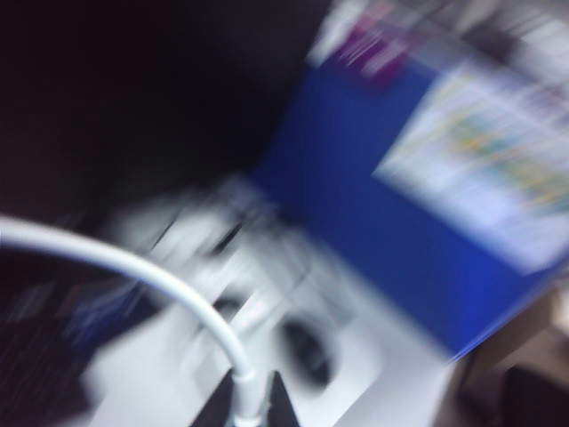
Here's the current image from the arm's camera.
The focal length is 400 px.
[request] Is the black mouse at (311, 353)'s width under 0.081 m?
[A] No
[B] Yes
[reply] [B]
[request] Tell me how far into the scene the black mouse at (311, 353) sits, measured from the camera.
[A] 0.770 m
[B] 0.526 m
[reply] [B]
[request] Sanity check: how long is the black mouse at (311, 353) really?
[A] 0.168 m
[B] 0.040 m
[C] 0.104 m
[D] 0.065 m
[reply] [C]
